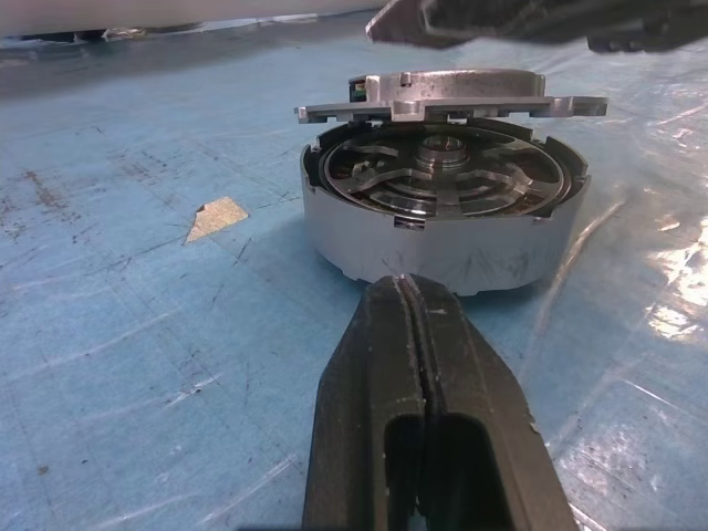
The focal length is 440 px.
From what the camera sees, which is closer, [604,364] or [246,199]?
[604,364]

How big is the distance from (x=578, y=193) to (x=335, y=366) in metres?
0.096

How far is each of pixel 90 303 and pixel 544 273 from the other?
143 mm

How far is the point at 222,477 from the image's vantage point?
9.2 centimetres

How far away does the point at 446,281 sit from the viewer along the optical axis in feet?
0.407

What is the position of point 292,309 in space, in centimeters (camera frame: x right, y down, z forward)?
(-1.9, 1.3, 13.4)

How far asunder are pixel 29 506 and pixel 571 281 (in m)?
0.151

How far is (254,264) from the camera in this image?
0.155 metres

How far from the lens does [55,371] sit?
116mm

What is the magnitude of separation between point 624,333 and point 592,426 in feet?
0.118

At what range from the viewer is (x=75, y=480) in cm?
9.1

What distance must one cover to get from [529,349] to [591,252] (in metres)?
0.060

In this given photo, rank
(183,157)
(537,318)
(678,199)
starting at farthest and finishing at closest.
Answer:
(183,157) > (678,199) > (537,318)

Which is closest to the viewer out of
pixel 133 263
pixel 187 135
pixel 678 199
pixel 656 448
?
pixel 656 448

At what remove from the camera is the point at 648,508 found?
8.2 centimetres

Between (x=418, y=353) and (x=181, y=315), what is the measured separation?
0.292 ft

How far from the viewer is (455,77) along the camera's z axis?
133mm

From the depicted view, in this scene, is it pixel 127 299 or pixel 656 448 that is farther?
pixel 127 299

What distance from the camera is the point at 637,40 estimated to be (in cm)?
13.0

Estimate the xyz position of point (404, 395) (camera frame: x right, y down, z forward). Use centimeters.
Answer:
(0.7, 1.8, 6.2)

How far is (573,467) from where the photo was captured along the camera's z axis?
0.089m

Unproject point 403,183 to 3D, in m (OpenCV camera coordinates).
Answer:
(0.015, -0.026, 0.136)

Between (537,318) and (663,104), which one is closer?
(537,318)
